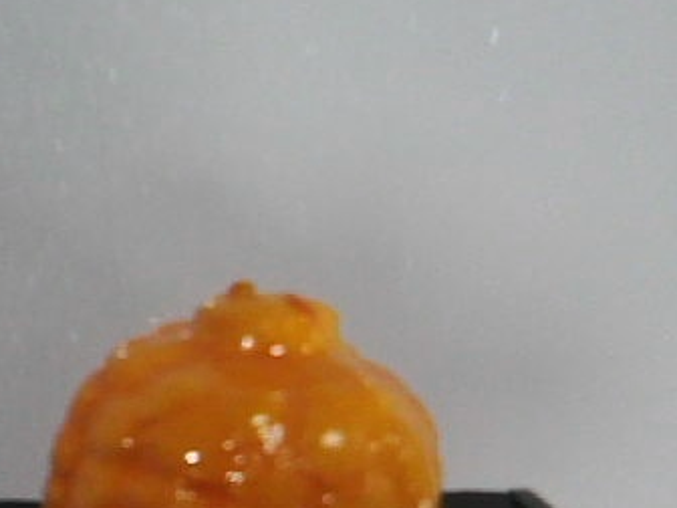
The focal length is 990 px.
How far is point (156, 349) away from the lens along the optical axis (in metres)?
0.10

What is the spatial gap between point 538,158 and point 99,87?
0.07 meters

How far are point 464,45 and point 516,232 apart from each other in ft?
0.10

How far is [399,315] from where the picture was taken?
154mm

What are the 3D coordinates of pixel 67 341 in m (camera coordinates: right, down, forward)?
(-0.040, 0.013, 0.145)

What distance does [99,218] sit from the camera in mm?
146

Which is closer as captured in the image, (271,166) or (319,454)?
(319,454)

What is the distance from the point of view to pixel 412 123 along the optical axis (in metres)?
0.15

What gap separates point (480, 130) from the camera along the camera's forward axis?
15.6 centimetres

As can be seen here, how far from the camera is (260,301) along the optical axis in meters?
0.10

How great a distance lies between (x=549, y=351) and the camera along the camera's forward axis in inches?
6.20

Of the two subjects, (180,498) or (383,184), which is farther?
(383,184)

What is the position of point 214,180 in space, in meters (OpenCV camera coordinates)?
(-0.019, -0.011, 0.149)

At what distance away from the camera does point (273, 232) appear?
0.494 feet

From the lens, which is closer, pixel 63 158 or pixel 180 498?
pixel 180 498

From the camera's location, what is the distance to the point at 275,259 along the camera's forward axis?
0.494ft

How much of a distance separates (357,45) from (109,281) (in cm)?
5.2

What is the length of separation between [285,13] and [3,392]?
71 millimetres

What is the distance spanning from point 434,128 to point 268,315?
0.219ft

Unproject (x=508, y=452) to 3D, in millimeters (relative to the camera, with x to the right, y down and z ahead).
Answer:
(26, 31, 156)

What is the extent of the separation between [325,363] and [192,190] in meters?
0.06
